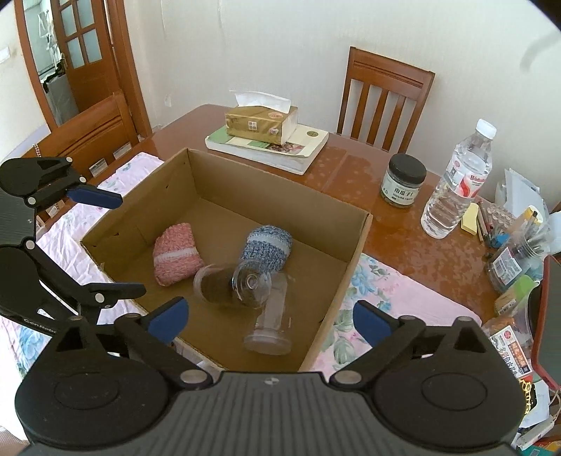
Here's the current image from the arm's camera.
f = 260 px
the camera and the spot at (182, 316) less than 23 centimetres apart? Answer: yes
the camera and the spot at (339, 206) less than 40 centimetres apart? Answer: yes
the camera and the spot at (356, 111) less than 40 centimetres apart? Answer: no
